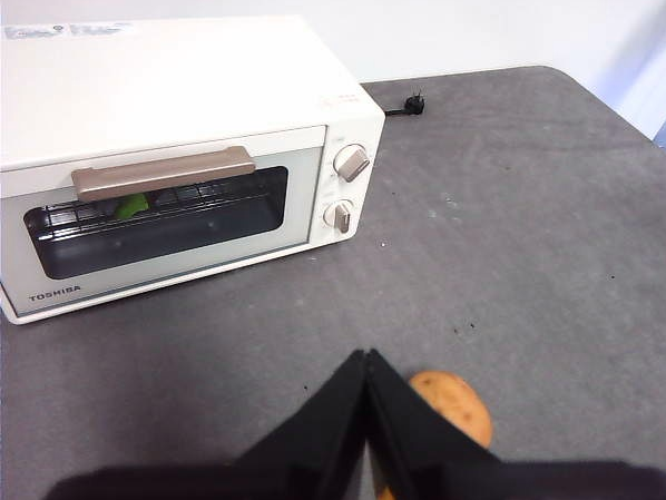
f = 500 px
Query: Along the approach direction, how far must the gripper still advance to reach the handle located at (95,185)? Roughly is fine.
Result: 26 cm
Query: Sideways adjustment for the handle located at (95,185)? Roughly is fine.
Result: left by 20 cm
